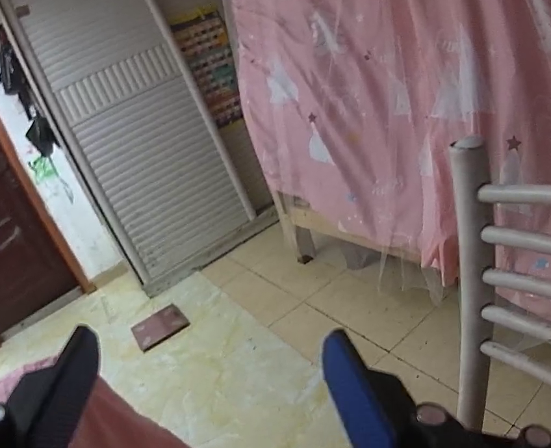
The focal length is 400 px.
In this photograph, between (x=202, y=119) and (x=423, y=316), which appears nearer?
(x=423, y=316)

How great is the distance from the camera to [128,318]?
2035 millimetres

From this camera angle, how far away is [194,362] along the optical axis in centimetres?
152.2

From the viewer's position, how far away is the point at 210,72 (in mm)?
2170

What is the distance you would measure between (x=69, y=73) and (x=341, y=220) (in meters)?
1.495

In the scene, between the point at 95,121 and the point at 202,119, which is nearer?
the point at 95,121

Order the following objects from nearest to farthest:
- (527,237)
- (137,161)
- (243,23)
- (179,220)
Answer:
1. (527,237)
2. (243,23)
3. (137,161)
4. (179,220)

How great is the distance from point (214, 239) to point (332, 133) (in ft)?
3.975

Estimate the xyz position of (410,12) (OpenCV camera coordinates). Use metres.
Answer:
(0.374, -0.548, 0.904)

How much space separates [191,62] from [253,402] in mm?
1779

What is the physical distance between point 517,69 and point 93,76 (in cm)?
185.7

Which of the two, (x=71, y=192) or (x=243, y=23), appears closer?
(x=243, y=23)

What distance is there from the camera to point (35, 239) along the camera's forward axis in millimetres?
2374

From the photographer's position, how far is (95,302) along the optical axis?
235.7 cm

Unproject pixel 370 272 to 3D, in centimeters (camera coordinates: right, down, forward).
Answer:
(40.4, 19.8, 165.9)

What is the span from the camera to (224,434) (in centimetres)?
113.8

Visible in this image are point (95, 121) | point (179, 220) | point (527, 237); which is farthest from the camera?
point (179, 220)

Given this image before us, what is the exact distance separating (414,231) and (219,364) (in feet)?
2.860

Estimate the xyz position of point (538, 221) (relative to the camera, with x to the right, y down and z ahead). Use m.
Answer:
(0.631, -0.013, 0.803)

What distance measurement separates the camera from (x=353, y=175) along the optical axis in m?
1.318

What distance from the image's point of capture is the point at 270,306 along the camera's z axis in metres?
1.698

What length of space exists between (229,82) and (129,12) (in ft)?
2.330

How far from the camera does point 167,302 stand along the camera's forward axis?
2.048 metres
